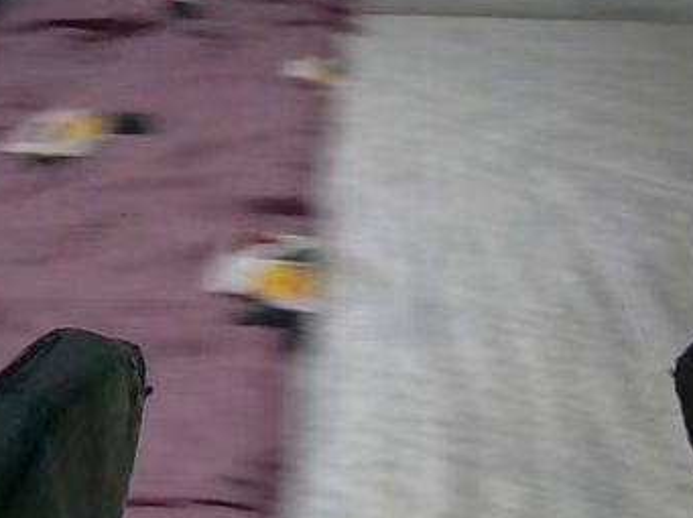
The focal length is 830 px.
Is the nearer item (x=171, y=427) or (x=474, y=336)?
(x=171, y=427)

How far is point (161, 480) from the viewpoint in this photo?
337 millimetres

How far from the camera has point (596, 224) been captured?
2.125 ft

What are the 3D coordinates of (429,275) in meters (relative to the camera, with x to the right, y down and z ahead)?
(0.057, 0.011, 0.568)

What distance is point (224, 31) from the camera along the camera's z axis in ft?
3.486

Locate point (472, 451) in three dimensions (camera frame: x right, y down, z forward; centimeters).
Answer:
(6.2, 9.6, 40.3)

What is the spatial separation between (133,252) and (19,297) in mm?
80

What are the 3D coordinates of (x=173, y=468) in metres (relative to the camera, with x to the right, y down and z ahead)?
(-0.073, 0.089, 0.347)

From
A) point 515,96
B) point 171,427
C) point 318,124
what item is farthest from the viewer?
point 515,96

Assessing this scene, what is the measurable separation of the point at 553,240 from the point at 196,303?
28.0cm

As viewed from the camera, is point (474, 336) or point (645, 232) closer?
point (474, 336)

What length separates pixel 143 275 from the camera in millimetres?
514

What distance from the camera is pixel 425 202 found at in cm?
68.5

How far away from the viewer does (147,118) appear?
2.628 feet

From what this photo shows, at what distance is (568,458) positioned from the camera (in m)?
0.399

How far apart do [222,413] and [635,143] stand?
23.24 inches

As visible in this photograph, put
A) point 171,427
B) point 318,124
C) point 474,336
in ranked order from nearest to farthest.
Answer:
point 171,427, point 474,336, point 318,124

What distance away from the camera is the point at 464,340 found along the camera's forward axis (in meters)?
0.494

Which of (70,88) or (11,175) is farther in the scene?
(70,88)

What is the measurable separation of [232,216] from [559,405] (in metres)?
0.271

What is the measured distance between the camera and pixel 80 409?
0.079 metres

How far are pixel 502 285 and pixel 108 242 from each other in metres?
0.267

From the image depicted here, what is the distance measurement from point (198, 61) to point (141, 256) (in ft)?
1.584
